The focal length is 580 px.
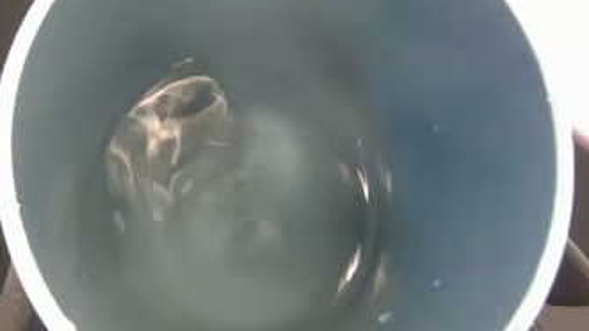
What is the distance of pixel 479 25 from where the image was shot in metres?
0.091

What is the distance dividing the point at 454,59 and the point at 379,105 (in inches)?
1.06

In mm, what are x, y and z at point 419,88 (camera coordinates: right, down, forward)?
(23, -14, 112)

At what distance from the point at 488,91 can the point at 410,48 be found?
0.059 feet

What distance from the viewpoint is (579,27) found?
457 mm

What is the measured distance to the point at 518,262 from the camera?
0.277 ft

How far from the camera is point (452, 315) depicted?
92 millimetres

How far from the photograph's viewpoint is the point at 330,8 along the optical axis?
11.1 cm

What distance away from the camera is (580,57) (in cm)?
45.1

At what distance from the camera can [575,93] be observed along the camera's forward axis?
0.442 metres

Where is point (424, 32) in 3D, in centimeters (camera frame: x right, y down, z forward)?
(2.2, -2.3, 10.2)

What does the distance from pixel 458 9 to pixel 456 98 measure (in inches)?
0.65

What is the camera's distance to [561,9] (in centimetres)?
45.1

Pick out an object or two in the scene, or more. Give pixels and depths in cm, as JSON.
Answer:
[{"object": "cup", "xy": [422, 54], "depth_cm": 10.6}]
